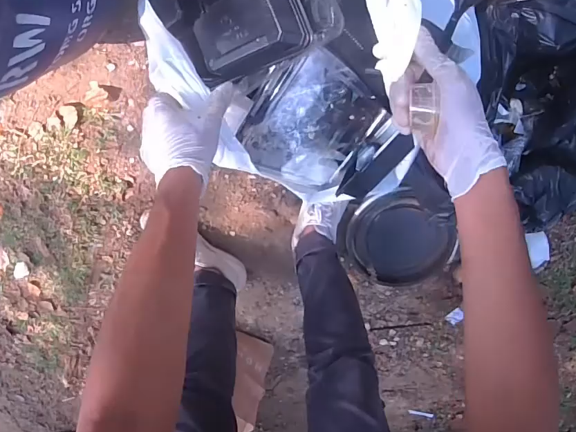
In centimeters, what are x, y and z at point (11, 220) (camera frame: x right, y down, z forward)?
(-77.9, -1.7, 103.6)

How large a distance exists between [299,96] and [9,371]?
176.9cm

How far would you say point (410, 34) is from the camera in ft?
1.218

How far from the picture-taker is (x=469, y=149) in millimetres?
336

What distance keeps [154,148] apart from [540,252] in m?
1.018

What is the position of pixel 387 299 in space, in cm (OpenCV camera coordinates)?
(28.5, 22.4, 116.7)

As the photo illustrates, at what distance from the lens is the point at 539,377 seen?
280mm

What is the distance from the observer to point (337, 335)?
26.72 inches

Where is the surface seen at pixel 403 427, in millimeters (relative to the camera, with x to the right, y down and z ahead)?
(511, 816, 1535)

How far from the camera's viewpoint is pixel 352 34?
477 millimetres

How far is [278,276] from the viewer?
1134 millimetres

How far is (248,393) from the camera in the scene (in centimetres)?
103.5

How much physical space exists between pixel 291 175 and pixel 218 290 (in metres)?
0.361

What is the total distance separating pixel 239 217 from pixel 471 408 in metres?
0.788

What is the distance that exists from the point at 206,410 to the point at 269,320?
1.996 feet

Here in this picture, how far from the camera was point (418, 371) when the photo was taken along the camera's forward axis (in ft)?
4.392

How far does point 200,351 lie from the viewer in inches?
28.59
